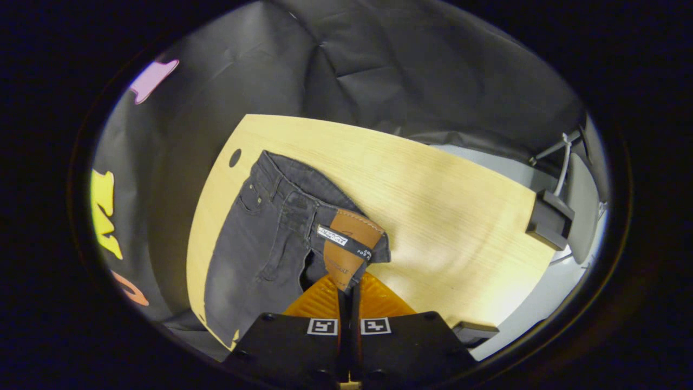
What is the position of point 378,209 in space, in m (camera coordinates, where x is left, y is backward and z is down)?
(-0.033, -0.181, 0.013)

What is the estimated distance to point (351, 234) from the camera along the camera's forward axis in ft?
0.408

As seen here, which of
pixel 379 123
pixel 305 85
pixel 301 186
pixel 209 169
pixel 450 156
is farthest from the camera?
pixel 379 123

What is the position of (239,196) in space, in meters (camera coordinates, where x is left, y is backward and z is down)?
(0.200, -0.277, -0.005)

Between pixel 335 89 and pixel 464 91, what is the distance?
520 mm

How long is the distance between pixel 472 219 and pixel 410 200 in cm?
7.0

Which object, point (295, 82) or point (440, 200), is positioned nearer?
point (440, 200)

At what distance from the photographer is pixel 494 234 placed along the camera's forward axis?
0.400ft

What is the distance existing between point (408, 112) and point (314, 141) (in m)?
0.677

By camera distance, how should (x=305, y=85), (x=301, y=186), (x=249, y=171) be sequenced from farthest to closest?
1. (x=305, y=85)
2. (x=249, y=171)
3. (x=301, y=186)

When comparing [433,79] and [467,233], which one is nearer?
[467,233]

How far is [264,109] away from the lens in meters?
0.431

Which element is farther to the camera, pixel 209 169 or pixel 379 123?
pixel 379 123

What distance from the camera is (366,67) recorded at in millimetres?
463

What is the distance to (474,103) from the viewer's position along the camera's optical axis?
0.477 metres

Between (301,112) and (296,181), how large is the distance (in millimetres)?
459

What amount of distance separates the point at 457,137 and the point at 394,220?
0.940m

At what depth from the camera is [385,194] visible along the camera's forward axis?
0.182m

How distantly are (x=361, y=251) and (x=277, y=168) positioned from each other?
193 mm

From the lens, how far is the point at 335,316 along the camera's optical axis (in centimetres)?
7.7

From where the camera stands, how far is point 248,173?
0.967ft

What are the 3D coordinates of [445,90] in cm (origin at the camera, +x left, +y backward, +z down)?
(-39.2, -48.1, -49.4)

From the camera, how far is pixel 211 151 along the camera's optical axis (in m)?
0.380
